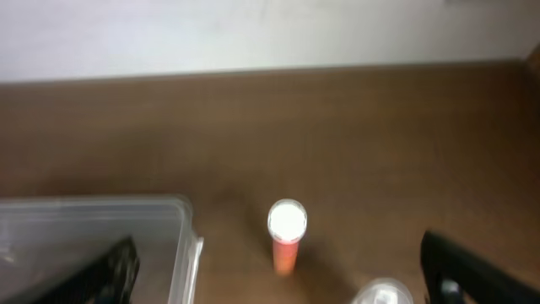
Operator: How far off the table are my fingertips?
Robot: The fingertips are 0.273 m off the table.
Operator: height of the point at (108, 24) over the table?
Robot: Relative to the table, the height of the point at (108, 24) is 0.112 m.
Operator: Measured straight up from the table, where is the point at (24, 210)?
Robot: The point at (24, 210) is 0.098 m above the table.
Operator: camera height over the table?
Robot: The camera is 0.370 m above the table.
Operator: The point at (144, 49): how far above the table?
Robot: Relative to the table, the height of the point at (144, 49) is 0.058 m.
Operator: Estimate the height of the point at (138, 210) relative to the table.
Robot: Measured up from the table, the point at (138, 210) is at 0.088 m.
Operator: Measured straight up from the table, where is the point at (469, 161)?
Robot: Measured up from the table, the point at (469, 161) is at 0.000 m.
